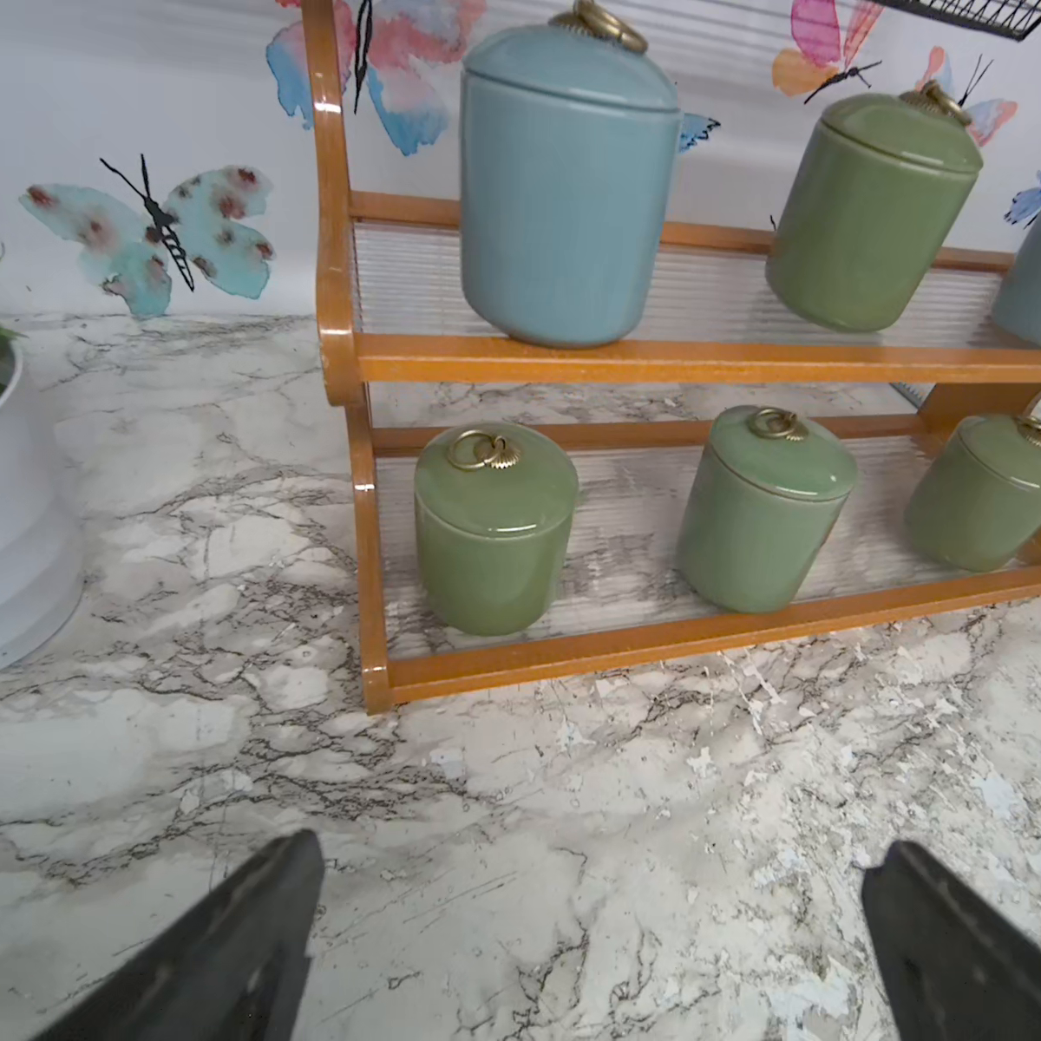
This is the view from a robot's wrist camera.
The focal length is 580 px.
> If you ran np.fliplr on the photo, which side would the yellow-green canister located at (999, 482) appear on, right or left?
Left.
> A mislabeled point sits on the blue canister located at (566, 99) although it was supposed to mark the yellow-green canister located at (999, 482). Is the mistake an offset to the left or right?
Left.
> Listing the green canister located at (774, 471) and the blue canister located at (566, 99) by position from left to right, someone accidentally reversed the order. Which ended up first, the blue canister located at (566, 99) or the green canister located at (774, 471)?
The green canister.
